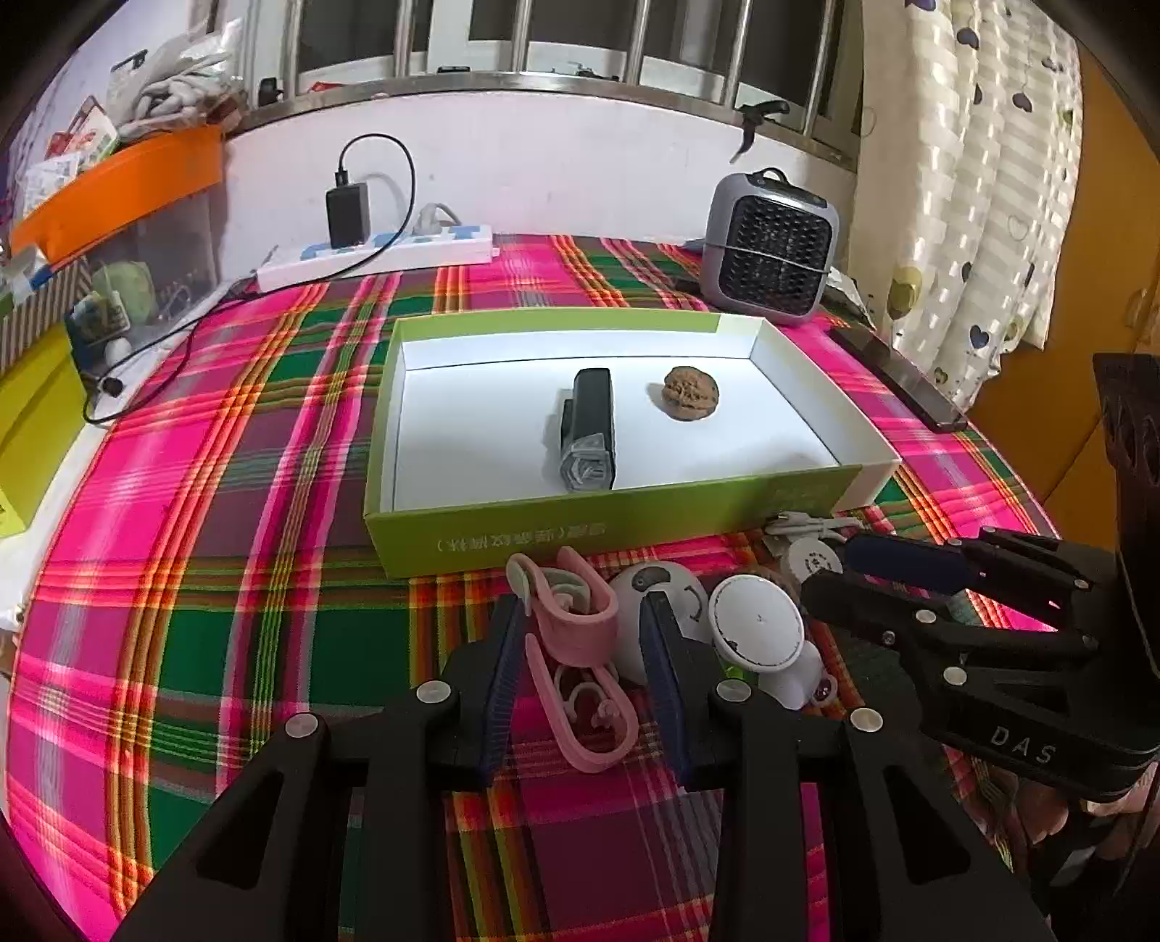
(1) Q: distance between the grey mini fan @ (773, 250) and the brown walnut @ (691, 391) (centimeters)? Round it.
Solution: 22 cm
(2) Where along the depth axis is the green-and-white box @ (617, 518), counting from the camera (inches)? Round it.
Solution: 6 in
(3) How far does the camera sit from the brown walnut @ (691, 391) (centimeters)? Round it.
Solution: 22 cm
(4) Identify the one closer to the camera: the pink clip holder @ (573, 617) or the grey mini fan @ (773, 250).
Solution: the pink clip holder
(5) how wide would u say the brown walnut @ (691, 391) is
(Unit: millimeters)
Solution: 31 mm
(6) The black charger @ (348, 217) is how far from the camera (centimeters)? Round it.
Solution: 34 cm
